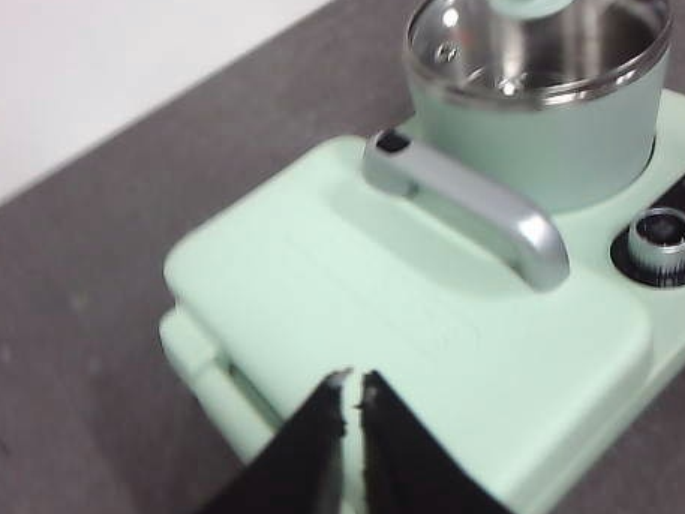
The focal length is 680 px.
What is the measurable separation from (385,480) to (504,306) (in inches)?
10.35

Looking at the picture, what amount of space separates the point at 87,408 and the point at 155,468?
78mm

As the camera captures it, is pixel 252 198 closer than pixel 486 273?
No

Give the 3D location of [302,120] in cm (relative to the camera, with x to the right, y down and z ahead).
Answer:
(-3.9, -13.2, 65.2)

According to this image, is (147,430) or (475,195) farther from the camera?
(147,430)

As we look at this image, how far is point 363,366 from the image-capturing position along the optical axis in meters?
0.341

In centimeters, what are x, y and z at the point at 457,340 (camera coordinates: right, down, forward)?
(5.7, 4.1, 33.7)

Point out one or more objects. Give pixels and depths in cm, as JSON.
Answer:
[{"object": "steamer", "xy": [537, 126], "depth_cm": 37.4}, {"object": "griddle cover", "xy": [417, 322], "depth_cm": 35.0}]

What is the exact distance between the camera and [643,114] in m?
0.393

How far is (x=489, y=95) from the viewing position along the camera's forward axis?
1.225 feet

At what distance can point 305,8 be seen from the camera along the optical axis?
0.792 m

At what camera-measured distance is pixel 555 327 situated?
32.7cm

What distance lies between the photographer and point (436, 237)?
38.8cm

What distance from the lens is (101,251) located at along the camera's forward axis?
1.936 ft

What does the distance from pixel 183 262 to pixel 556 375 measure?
0.233 metres

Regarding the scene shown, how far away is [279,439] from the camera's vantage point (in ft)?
0.315

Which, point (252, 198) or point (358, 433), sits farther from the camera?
point (252, 198)

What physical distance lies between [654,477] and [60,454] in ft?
1.179
